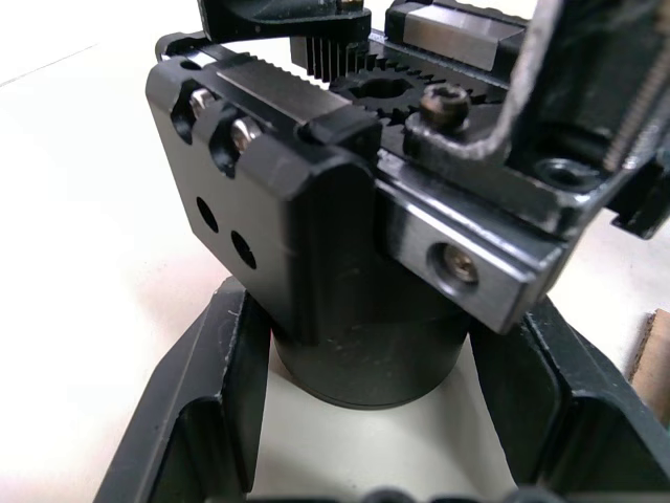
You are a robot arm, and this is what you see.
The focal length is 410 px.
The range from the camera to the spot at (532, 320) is 6.8cm.
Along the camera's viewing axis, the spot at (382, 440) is 8.6cm out.
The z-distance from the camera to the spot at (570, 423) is 5.9cm.
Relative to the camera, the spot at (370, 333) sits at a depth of 7.1cm.
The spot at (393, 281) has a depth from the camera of 6.1cm.
